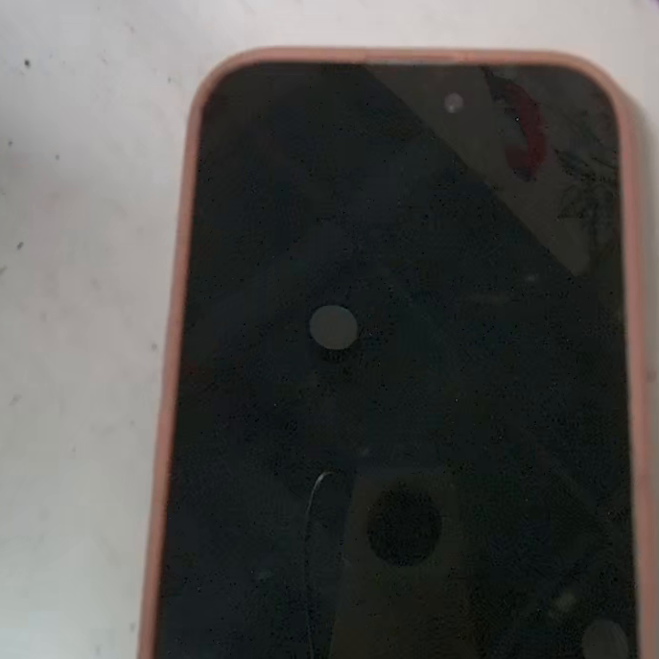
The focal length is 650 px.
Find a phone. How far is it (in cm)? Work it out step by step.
Location: (394, 389)
Endpoints: (150, 514), (657, 514)
Size in the image = 657 - 150 = 507 px
Actual size ≈ 7.5 cm
Depth = focal length * actual size / size in the image = 650 * 7.5 / 507 = 9.6 cm
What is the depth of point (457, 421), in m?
0.099
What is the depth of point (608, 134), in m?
0.107
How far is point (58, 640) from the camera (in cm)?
11.2
